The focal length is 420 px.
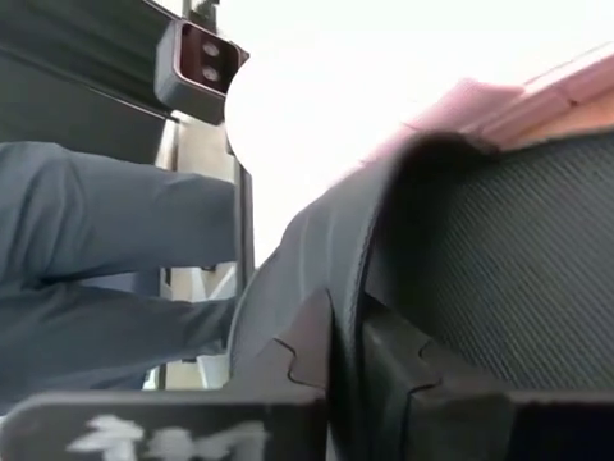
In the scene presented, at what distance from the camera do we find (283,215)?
0.710ft

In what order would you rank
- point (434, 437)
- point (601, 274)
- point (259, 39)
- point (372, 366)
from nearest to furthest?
point (434, 437) → point (372, 366) → point (601, 274) → point (259, 39)

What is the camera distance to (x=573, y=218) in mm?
107

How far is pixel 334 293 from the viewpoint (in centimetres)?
10.1

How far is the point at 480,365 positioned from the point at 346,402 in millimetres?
48

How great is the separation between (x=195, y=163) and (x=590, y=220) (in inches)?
84.48

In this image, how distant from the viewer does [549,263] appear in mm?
109

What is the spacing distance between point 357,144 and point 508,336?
8.0 centimetres

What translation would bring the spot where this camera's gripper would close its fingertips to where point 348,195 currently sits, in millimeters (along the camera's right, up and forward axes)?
(4, 29, 6)

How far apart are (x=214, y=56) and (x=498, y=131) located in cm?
18.1

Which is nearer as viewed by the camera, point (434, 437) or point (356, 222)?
point (434, 437)

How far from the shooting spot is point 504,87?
0.370 ft

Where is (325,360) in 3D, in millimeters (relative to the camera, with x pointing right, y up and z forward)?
(3, -21, 66)

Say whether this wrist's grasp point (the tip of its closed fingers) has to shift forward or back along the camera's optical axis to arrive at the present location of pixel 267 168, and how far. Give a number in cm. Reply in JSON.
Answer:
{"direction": "forward", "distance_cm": 8.6}

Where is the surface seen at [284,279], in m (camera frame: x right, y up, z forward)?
(-0.008, -0.017, 0.139)

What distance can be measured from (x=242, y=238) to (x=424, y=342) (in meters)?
0.189

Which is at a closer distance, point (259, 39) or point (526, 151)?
point (526, 151)

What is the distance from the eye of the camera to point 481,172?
126 mm

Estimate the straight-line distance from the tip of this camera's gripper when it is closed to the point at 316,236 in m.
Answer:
0.024

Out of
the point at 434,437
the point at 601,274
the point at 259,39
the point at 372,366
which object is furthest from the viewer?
the point at 259,39

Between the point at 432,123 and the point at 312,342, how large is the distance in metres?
0.083

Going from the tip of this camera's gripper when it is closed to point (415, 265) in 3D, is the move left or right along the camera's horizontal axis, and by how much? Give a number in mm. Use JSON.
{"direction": "right", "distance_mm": 27}

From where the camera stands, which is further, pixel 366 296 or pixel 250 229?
pixel 250 229

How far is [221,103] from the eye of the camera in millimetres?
244

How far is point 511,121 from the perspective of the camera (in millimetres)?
122

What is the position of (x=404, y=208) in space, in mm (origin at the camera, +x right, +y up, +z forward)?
(32, 7, 135)

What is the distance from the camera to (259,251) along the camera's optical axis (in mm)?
230
